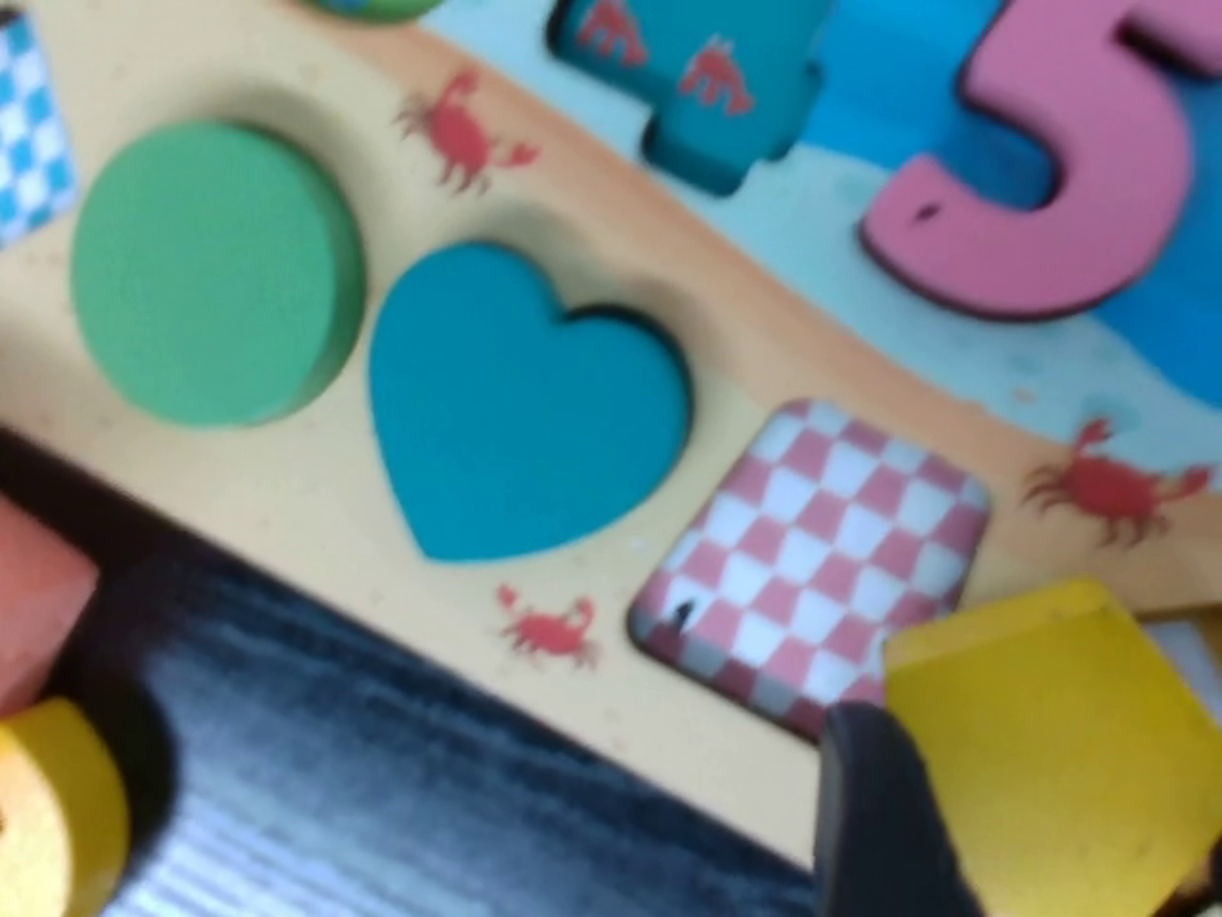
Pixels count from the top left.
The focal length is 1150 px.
* **the green circle width estimate:** 2.4 centimetres
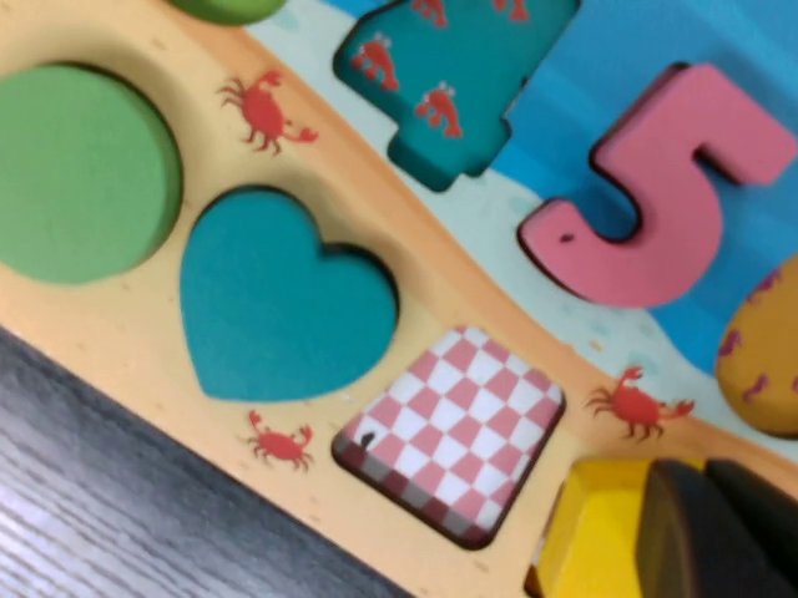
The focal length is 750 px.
* **the teal heart width estimate:** 3.5 centimetres
